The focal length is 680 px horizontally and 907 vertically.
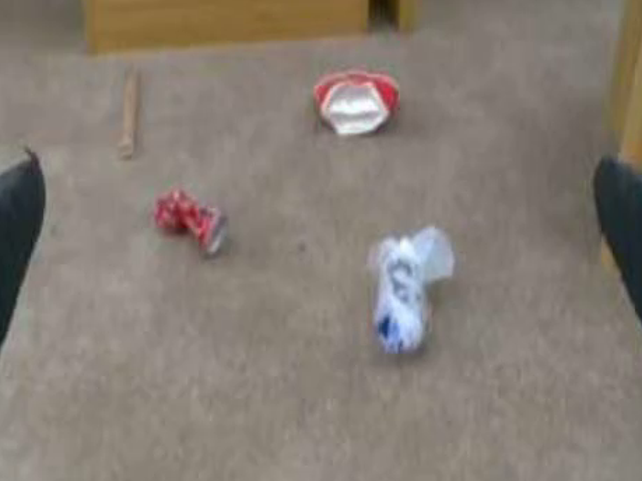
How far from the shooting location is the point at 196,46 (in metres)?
1.357

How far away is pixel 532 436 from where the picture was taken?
0.721 m

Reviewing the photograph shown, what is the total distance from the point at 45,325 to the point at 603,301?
690 millimetres

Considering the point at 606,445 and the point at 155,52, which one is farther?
the point at 155,52

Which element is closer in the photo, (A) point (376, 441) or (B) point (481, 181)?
(A) point (376, 441)

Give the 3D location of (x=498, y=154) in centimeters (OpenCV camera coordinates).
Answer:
(27.9, -10.5, 109.4)

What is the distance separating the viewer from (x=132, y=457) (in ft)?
2.253

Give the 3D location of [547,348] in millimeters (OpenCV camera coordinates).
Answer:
(258, 92, 807)

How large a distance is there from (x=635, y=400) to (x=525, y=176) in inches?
14.10

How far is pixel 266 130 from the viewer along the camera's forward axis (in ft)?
3.719

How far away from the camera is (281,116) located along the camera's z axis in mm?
1172

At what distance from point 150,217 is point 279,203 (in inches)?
7.42

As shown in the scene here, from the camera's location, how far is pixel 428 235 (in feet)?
2.712

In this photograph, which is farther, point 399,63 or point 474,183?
point 399,63

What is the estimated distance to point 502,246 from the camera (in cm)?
93.3

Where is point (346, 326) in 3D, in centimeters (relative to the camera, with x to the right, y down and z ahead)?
(2.7, 7.6, 82.2)

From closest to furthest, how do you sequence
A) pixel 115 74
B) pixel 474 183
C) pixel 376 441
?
pixel 376 441
pixel 474 183
pixel 115 74

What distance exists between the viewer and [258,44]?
1.371 m

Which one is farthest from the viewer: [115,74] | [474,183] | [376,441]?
[115,74]

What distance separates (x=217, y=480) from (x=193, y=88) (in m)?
0.698

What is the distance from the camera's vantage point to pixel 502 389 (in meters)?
0.762

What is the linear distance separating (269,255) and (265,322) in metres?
0.102

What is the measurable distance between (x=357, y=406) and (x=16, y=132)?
2.432 feet
